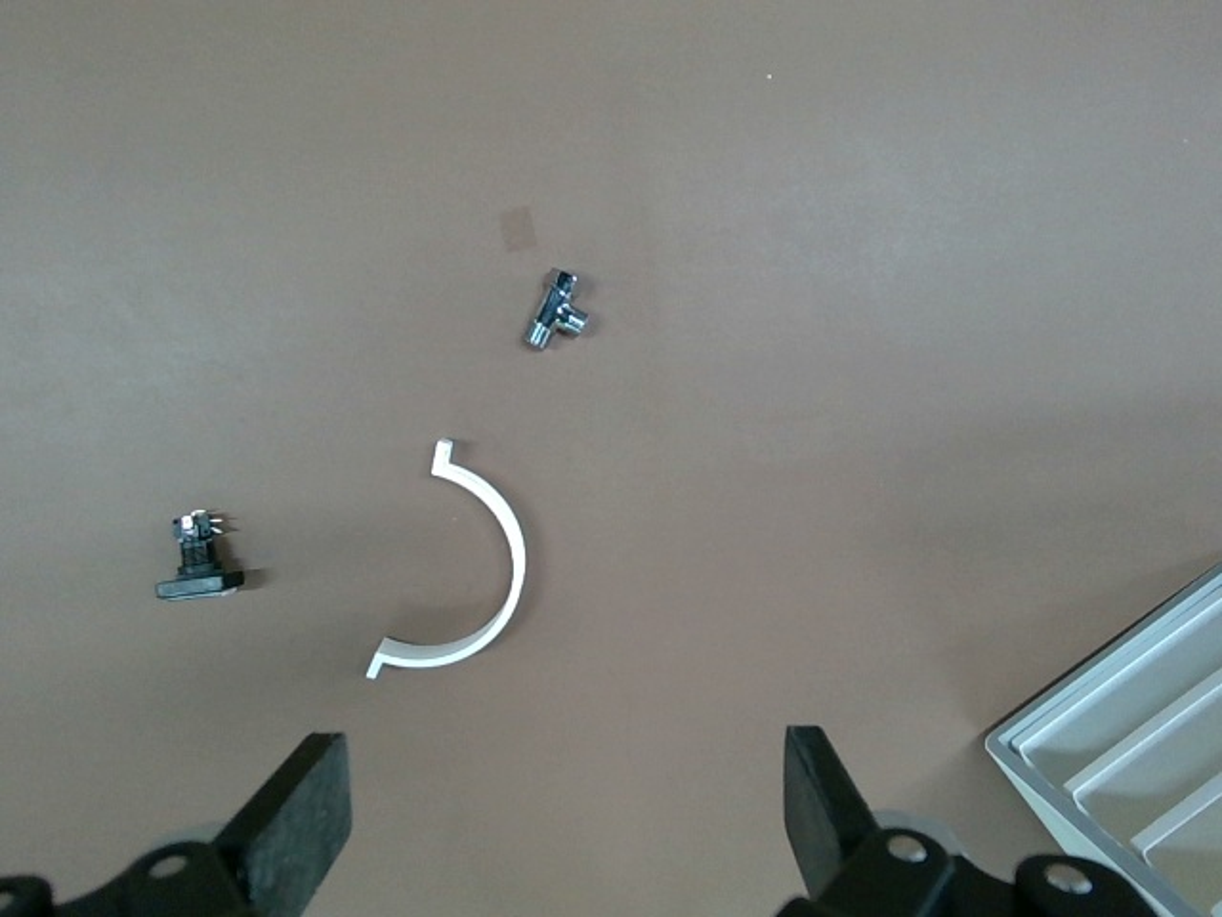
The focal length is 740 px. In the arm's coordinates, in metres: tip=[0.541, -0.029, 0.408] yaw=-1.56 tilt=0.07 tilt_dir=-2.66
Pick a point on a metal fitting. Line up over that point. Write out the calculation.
Metal fitting: at (558, 312)
Where the gripper would land: (586, 466)
Error right in the picture ~ -0.017 m
Error up in the picture ~ 0.117 m
Picture right, in the arm's axes = (cos(yaw), sin(yaw)) = (cos(-1.56), sin(-1.56)) = (0.011, -1.000)
Picture up, in the arm's axes = (-sin(yaw), cos(yaw)) = (1.000, 0.011)
Move = error right * picture right + error up * picture up = -0.017 * (0.011, -1.000) + 0.117 * (1.000, 0.011) = (0.117, 0.018) m
New position = tip + move = (0.541, -0.029) + (0.117, 0.018) = (0.658, -0.011) m
Length of the move = sqrt(0.117**2 + 0.018**2) = 0.118 m
Lined up already (within 0.02 m)? 0.118 >= 0.02, so no
